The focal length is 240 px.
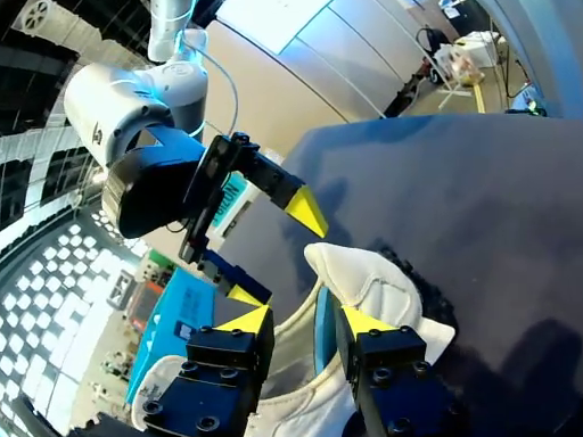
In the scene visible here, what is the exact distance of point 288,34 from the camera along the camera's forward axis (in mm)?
1397

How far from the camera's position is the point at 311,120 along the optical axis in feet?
6.559

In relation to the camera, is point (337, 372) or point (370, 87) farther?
point (370, 87)

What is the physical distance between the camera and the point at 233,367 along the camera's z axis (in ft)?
0.231

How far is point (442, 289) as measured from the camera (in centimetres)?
17.2

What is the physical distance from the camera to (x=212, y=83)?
176.0 centimetres

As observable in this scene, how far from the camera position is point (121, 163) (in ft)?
0.426

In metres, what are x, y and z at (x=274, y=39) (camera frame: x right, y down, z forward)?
(-0.149, -1.351, 1.449)

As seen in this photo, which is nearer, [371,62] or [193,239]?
[193,239]

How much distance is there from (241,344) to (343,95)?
2260 mm

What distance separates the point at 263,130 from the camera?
1.967m

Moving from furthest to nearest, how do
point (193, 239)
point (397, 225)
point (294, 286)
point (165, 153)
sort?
1. point (294, 286)
2. point (397, 225)
3. point (193, 239)
4. point (165, 153)

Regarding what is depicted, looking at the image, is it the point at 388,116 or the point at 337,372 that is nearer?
the point at 337,372

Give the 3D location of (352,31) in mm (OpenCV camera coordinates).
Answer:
(552, -1803, 1743)

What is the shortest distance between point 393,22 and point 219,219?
8.509ft

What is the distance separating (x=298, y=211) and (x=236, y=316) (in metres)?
0.395

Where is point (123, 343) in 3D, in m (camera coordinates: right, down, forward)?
(-4.390, 3.191, 4.463)

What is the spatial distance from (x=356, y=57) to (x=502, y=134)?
2.248 meters

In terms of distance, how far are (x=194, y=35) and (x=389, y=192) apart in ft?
2.011

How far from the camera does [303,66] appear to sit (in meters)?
1.790

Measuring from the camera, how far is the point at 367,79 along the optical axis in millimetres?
1969

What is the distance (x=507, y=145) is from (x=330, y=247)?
0.230 m

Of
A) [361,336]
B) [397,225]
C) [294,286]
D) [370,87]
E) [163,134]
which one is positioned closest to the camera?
[361,336]
